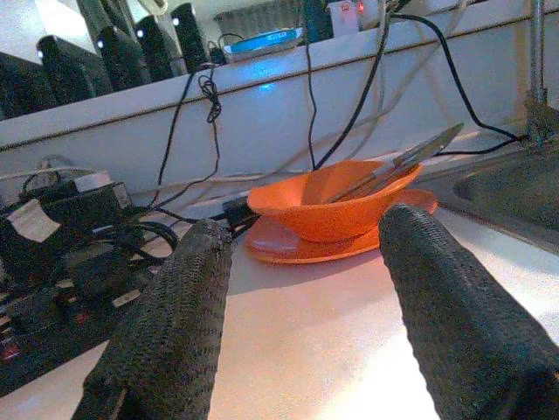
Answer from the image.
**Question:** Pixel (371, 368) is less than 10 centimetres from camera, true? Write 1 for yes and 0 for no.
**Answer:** 0

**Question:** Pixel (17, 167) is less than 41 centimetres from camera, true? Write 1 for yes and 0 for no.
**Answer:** 0

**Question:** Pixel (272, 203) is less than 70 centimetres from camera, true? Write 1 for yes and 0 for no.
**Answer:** 1

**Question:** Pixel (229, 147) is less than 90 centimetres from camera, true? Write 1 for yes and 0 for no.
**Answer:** 1

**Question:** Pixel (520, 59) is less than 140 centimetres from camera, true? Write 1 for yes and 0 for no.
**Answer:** 1

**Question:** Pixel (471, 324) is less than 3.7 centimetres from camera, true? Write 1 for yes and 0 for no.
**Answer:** 0

